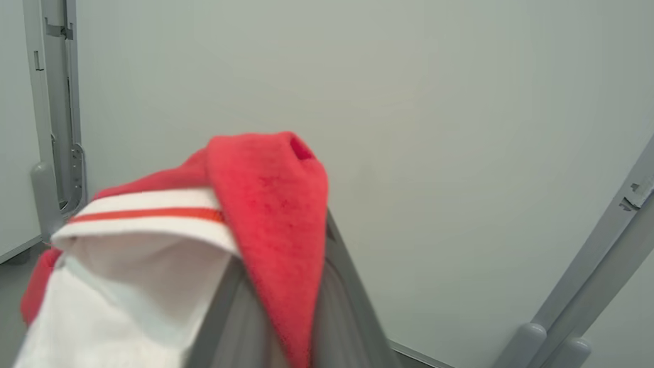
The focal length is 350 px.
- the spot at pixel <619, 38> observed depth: 0.472m
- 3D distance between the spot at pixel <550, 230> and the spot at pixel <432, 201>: 0.170m
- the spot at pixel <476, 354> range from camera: 0.653m
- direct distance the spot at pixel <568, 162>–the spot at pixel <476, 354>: 0.358m
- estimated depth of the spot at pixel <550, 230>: 0.564m
